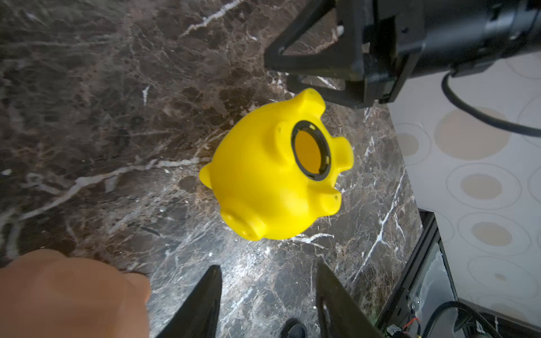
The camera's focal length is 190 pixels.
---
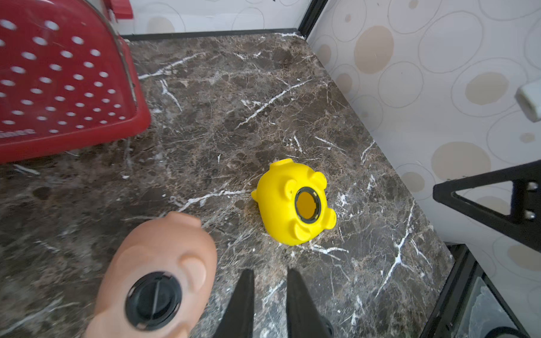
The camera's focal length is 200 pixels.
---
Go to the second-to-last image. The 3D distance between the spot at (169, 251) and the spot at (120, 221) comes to 5 cm.
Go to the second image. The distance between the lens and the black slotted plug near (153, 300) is 17 cm.
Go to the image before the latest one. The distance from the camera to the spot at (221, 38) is 21 cm.
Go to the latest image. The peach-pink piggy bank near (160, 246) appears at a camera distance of 18 cm.
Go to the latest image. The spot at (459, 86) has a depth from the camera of 43 cm.
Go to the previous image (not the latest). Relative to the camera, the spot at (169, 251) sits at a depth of 17 cm.
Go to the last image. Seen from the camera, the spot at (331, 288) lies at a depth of 34 cm.
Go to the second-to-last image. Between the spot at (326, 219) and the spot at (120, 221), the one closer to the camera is the spot at (120, 221).
